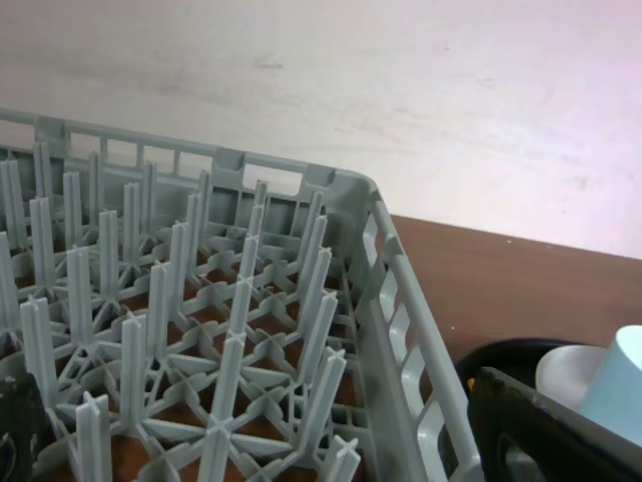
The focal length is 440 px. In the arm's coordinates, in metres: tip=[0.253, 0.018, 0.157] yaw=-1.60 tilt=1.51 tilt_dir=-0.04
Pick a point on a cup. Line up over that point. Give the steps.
Cup: at (634, 402)
Spot straight below the gripper: below the picture
Offset right in the picture ≈ 0.248 m
Offset up in the picture ≈ 0.113 m
Picture right, in the arm's axes = (cos(yaw), sin(yaw)) = (cos(-1.60), sin(-1.60)) = (-0.029, -1.000)
Picture up, in the arm's axes = (-sin(yaw), cos(yaw)) = (1.000, -0.029)
Move = offset right × picture right + offset up × picture up = 0.248 × (-0.029, -1.000) + 0.113 × (1.000, -0.029) = (0.106, -0.251) m
New position = tip + move = (0.253, 0.018) + (0.106, -0.251) = (0.359, -0.233) m
Distance to move = √(0.106² + (-0.251)²) = 0.272 m
Lined up before moving (within 0.02 m)? 0.272 ≥ 0.02, so no
